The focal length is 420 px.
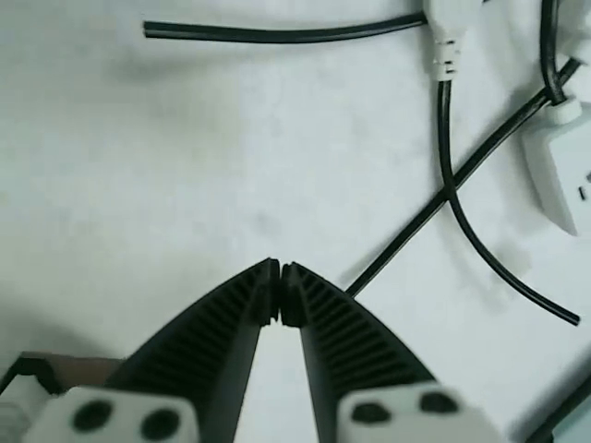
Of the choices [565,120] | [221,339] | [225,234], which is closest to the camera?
[221,339]

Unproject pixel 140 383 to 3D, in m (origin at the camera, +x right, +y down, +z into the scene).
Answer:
(-0.029, 0.033, 0.082)

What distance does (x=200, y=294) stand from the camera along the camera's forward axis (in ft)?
0.672

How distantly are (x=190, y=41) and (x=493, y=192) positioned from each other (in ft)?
0.465

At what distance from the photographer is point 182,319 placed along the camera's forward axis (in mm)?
100

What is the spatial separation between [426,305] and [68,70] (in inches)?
7.49

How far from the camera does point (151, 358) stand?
0.289ft

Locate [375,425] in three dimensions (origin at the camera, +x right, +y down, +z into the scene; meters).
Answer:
(0.014, 0.035, 0.070)

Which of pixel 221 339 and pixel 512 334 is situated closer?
pixel 221 339

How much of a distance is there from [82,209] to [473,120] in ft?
0.562

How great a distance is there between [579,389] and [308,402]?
0.497 feet

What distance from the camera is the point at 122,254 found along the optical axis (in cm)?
19.6

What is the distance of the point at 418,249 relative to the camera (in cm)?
19.7

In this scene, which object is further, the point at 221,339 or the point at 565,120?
the point at 565,120

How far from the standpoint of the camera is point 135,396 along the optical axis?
0.075 meters

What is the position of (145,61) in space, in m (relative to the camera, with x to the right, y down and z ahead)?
(-0.056, -0.060, 0.164)

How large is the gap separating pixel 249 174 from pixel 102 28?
0.079m

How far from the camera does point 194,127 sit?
0.173 meters

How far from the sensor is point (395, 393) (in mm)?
77

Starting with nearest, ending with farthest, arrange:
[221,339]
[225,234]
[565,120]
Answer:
[221,339] → [565,120] → [225,234]

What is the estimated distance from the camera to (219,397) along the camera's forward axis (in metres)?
0.084

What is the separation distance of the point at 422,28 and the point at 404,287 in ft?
0.379

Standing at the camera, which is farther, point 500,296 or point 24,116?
point 500,296
